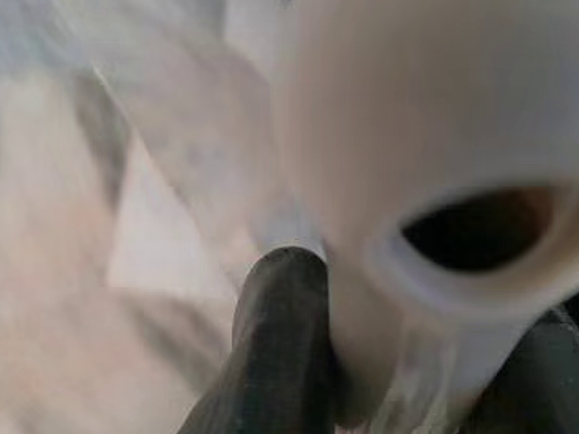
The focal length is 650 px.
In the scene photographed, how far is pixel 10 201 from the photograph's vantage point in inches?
34.02

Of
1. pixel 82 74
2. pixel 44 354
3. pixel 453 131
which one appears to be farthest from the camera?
pixel 82 74

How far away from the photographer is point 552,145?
60 mm

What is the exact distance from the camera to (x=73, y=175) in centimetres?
92.3

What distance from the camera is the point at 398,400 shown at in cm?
7.2

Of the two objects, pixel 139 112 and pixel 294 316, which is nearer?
pixel 294 316

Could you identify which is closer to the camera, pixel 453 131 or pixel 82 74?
pixel 453 131

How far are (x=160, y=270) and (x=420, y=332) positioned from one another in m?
0.902

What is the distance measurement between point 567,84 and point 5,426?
81.6 centimetres

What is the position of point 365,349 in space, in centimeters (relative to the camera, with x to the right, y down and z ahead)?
(0.8, 1.4, 6.8)

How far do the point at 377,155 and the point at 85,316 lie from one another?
84.9 centimetres

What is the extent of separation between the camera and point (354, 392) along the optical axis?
0.076 m

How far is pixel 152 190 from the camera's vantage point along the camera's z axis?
3.229ft

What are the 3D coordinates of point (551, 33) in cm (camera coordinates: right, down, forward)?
(2.4, -1.7, 5.9)

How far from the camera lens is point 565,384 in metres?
0.061

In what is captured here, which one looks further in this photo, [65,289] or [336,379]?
[65,289]

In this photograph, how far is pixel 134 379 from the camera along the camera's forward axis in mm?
859

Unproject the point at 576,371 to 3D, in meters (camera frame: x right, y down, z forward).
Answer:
(0.030, 0.016, 0.063)

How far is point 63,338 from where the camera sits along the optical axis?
83.1 centimetres

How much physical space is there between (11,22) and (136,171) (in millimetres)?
263

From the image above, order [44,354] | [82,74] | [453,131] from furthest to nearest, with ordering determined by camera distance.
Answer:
1. [82,74]
2. [44,354]
3. [453,131]
